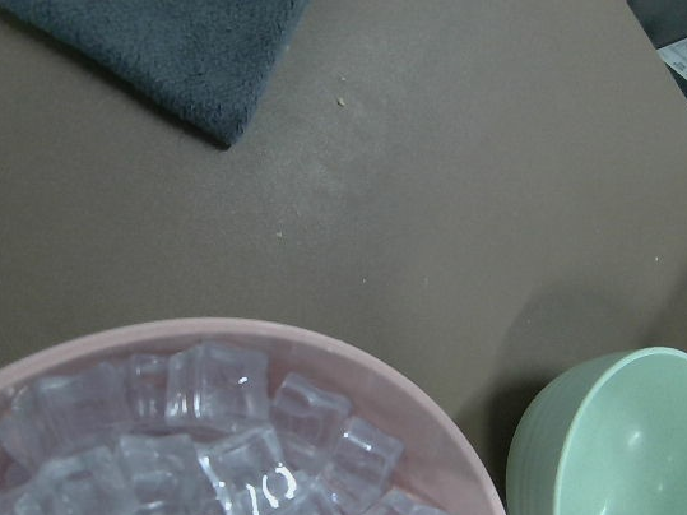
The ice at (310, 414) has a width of 23 millimetres.
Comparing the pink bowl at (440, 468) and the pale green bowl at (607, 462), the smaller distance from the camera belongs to the pink bowl.
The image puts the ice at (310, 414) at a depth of 182 millimetres.
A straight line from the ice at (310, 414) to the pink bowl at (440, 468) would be 45 millimetres long.
